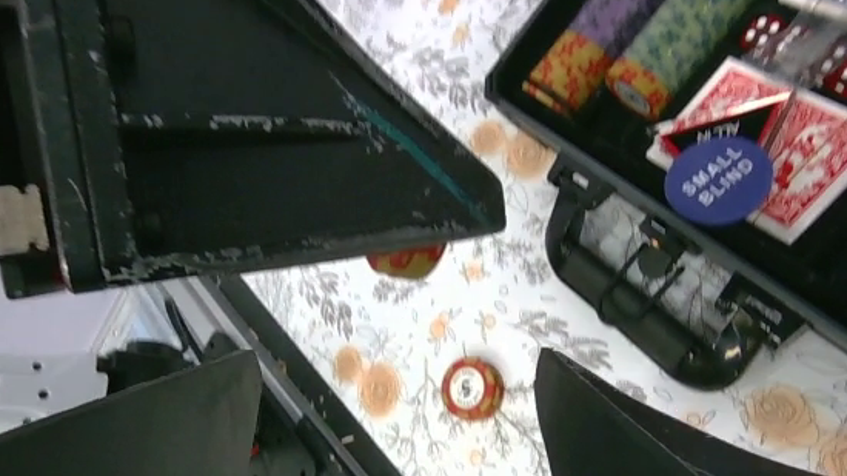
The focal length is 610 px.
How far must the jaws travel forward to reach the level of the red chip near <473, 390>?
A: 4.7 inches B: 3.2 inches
A
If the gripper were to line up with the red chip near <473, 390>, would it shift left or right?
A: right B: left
A
